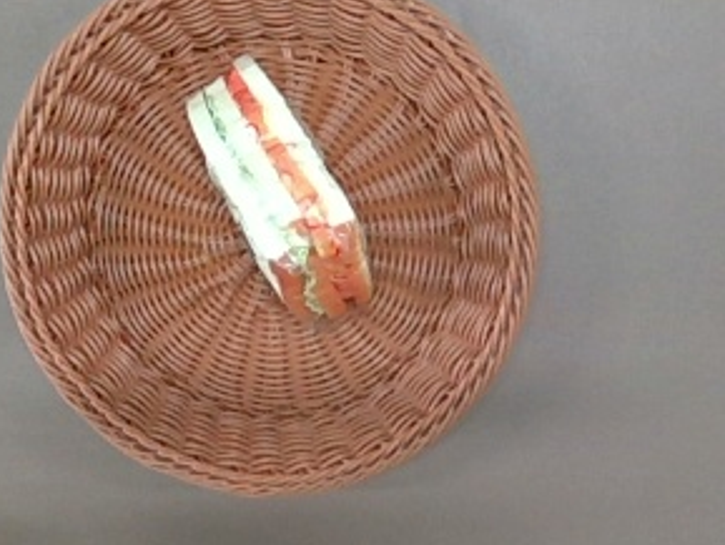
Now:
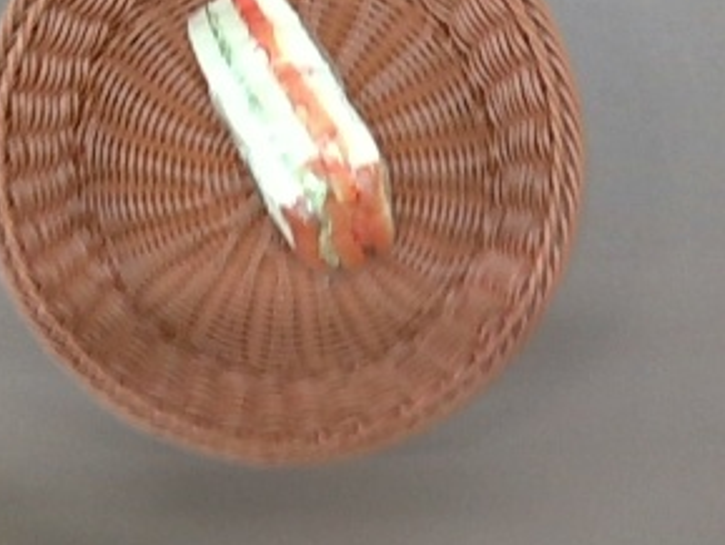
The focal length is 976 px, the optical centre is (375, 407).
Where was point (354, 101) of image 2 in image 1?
[334, 170]
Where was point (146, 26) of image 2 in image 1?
[150, 108]
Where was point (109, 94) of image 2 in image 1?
[116, 167]
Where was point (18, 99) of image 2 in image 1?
[37, 172]
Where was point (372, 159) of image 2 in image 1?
[348, 219]
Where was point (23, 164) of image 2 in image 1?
[41, 229]
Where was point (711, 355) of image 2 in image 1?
[664, 392]
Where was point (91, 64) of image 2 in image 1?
[101, 141]
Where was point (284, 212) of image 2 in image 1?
[272, 266]
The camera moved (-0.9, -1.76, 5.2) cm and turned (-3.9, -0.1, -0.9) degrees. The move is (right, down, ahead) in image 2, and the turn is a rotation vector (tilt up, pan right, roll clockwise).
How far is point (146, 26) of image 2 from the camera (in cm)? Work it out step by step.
Same point in image 1: (150, 108)
Lens distortion: small
With the camera's turn undone = (150, 108) rotated by (3.9, 0.1, 0.9) degrees = (152, 30)
Parallax in x = 152 - 146 = 6 px, too small to triangulate
Depth ≈ 48.9 cm
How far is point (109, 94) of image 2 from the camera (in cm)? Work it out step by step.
Same point in image 1: (116, 167)
Lens distortion: small
With the camera's turn undone = (116, 167) rotated by (3.9, 0.1, 0.9) degrees = (117, 91)
Parallax in x = 117 - 109 = 8 px, too small to triangulate
Depth ≈ 49.8 cm
